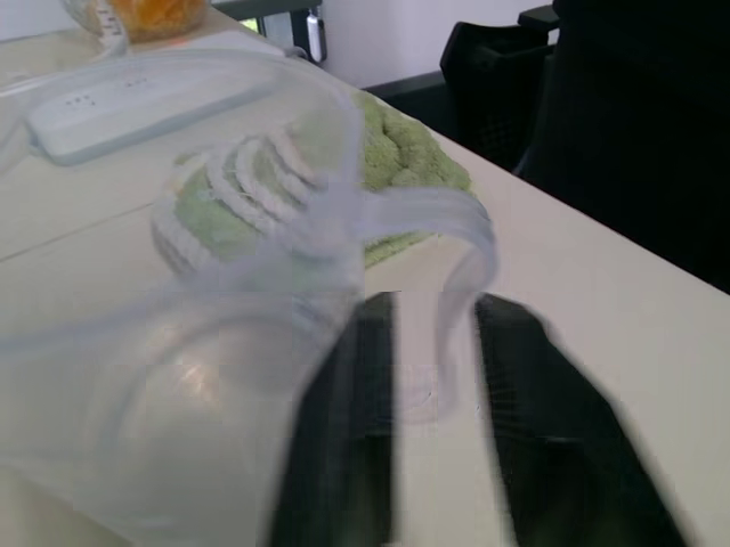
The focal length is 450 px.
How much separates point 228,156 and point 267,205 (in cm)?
5.3

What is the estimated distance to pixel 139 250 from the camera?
0.227 meters

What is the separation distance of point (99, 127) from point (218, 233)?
0.163 meters

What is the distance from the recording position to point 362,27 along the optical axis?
2.655 ft

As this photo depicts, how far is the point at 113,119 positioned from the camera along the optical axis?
30.7 cm

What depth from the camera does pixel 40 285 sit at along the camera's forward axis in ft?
0.698

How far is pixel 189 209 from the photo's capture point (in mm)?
227

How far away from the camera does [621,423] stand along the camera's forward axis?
63mm

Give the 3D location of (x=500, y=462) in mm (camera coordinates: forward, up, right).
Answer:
(69, -28, 21)

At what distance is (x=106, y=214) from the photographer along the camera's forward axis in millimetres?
251

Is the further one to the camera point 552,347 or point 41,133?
point 41,133

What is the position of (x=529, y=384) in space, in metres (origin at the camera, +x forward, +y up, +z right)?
(0.068, -0.016, 0.025)

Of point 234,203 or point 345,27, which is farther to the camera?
point 345,27

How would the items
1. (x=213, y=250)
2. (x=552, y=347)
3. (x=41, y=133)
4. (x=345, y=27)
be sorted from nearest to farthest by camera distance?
(x=552, y=347) < (x=213, y=250) < (x=41, y=133) < (x=345, y=27)

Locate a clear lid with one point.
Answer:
(171, 388)

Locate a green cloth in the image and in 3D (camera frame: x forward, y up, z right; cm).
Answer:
[399, 147], at (26.0, 7.5, 2.2)

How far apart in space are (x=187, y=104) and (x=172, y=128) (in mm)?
23

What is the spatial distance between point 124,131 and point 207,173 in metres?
0.111

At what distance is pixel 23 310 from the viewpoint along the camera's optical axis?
200mm
